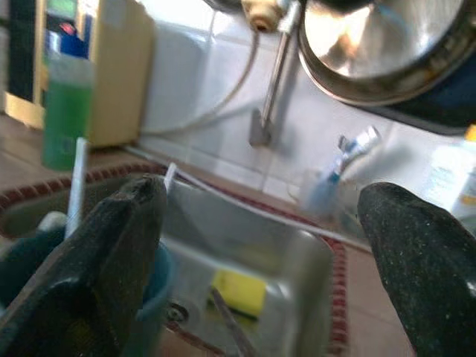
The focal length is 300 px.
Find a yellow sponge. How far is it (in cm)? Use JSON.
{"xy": [243, 291], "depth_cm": 51.5}
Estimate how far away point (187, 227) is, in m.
0.601
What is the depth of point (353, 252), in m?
0.461
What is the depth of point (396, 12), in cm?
42.5
